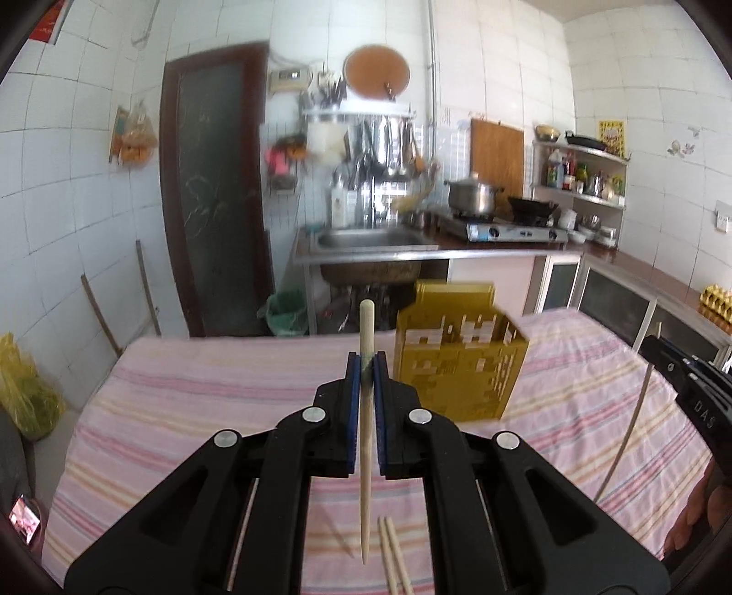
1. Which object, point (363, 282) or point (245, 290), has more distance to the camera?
point (245, 290)
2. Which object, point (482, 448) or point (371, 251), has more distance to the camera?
point (371, 251)
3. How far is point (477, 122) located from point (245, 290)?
1.77 m
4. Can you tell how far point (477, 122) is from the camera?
1.42 m
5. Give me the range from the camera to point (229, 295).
1.61 m
